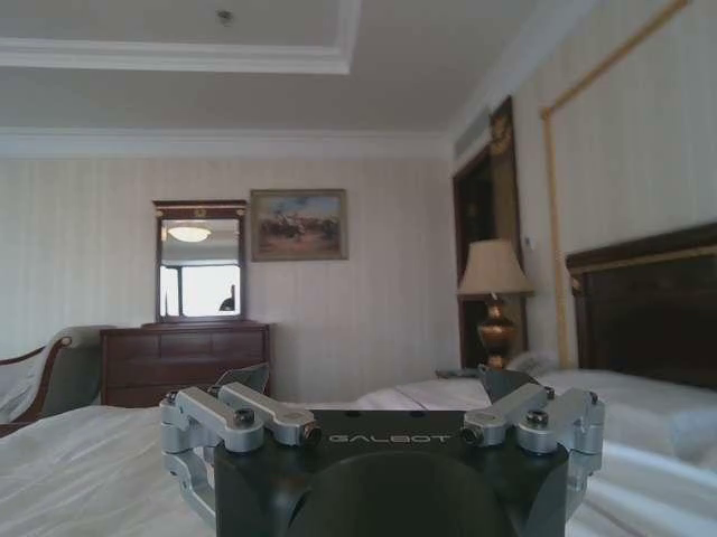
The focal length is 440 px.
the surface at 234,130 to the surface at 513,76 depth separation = 0.84 m
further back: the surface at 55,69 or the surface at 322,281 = the surface at 322,281
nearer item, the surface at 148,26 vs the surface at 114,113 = the surface at 148,26
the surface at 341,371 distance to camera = 3.49 m
